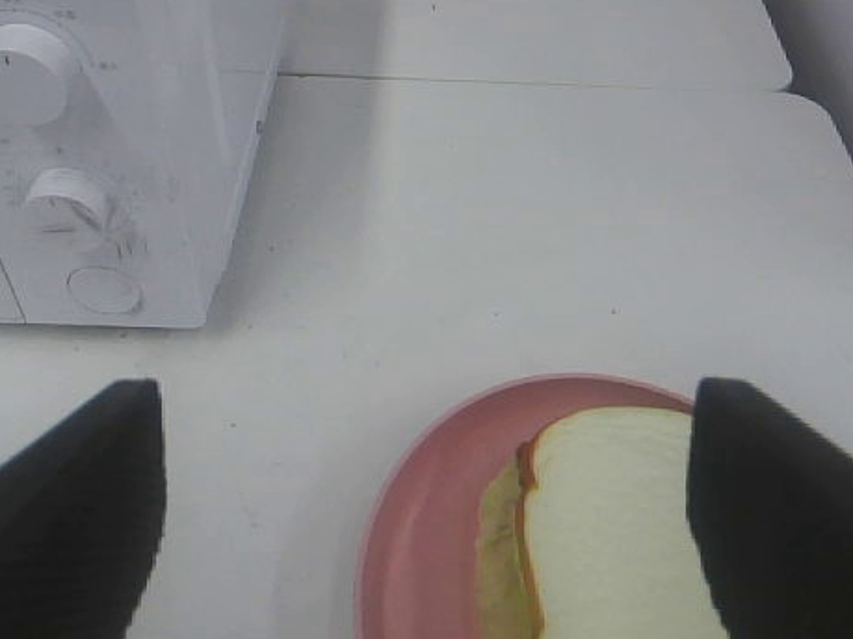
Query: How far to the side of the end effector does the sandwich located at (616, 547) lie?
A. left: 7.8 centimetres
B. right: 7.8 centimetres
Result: B
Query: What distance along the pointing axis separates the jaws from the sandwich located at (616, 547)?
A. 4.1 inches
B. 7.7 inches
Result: B
